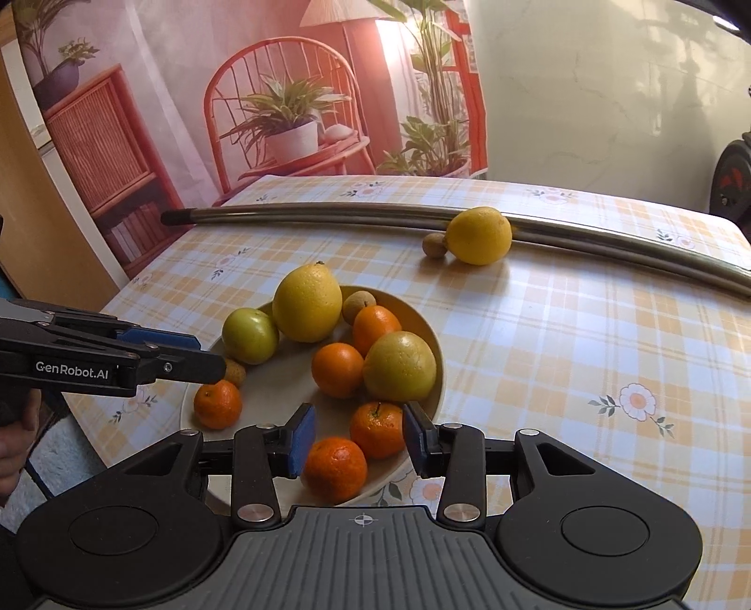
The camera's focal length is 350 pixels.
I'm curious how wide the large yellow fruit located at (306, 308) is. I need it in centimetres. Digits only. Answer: 5.8
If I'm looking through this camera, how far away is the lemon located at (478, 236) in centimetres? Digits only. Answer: 29.2
